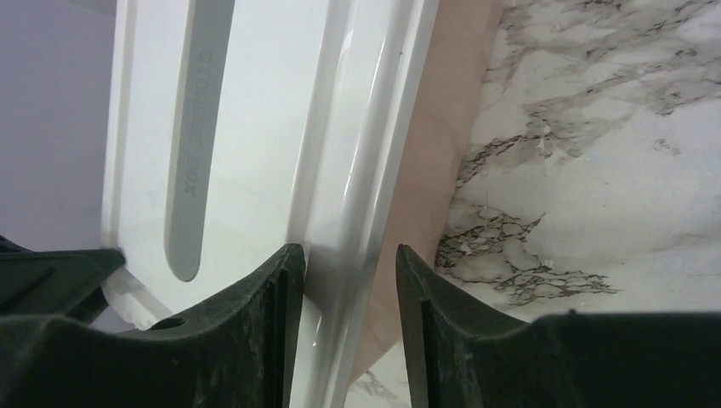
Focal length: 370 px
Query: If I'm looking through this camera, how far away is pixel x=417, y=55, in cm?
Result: 12.7 cm
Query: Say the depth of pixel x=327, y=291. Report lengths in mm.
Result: 144 mm
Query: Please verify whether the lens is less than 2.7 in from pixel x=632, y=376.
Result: yes
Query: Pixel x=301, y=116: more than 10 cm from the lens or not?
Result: yes
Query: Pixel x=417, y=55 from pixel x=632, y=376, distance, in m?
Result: 0.117 m
